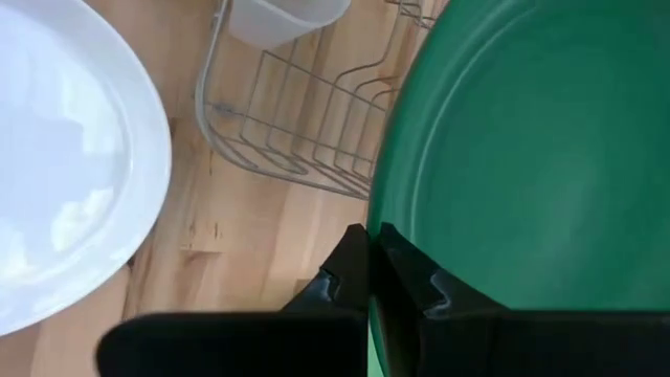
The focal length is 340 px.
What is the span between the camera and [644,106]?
0.162 meters

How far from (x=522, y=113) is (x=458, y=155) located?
0.036m

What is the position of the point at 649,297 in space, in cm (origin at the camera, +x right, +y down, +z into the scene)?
(17.1, 5.8, 18.1)

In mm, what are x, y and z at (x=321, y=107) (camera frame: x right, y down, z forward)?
(-13, -89, 364)

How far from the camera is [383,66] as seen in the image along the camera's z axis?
40.4 centimetres

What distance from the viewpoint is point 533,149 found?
0.510ft

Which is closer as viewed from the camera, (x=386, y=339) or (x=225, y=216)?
(x=386, y=339)

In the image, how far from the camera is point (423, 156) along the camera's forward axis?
135mm

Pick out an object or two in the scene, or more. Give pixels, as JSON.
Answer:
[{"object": "wire rack", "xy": [304, 132]}]

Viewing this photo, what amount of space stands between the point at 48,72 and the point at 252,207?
0.609 ft

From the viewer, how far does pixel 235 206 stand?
1.076ft

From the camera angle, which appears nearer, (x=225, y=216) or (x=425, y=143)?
(x=425, y=143)

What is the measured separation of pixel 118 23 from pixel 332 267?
0.278m

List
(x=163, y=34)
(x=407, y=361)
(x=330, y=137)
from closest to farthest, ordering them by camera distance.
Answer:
1. (x=407, y=361)
2. (x=163, y=34)
3. (x=330, y=137)

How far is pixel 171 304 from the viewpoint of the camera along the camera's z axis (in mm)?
309

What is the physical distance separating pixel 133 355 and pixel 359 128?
0.379 m

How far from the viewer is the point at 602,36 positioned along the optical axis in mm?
147

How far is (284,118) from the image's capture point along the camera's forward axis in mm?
342
